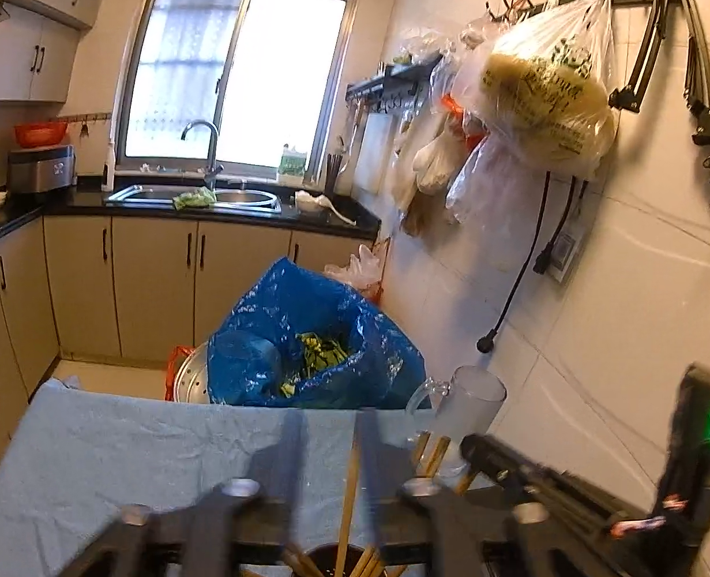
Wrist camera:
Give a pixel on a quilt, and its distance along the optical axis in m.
not visible

Point to a blue bag, then give the depth in m.
(311, 347), 0.82 metres

What's the camera-distance offset of the point at (334, 89) beyond the point at (127, 205)?
0.52 metres

